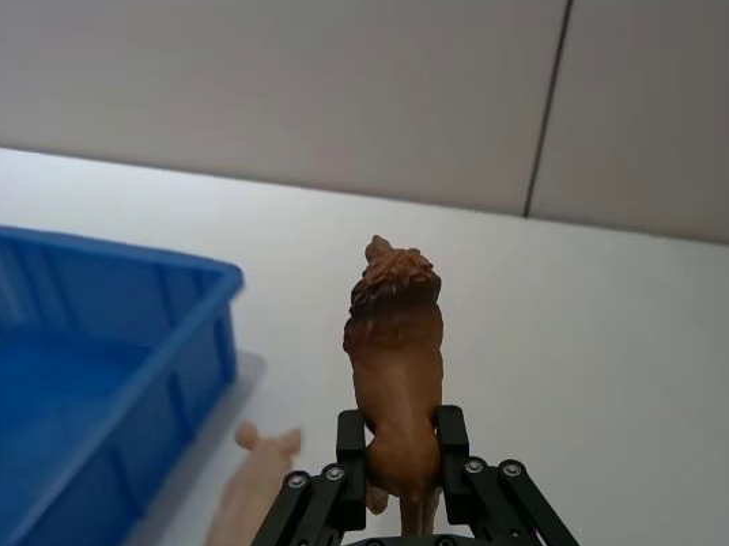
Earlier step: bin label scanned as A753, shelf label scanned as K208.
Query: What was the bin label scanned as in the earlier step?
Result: The bin label was scanned as A753.
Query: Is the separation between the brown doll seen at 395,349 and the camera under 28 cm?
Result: Yes.
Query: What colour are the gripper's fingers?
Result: They are black.
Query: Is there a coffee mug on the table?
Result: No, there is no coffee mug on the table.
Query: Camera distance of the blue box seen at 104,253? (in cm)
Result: 32.0
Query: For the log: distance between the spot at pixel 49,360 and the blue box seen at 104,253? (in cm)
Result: 8.1
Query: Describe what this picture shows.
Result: A black gripper holds a brown lion figurine above a white surface, with a blue plastic bin and a blurry pale pinkish animal figure on the left.
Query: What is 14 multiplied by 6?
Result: 14 multiplied by 6 is 84.
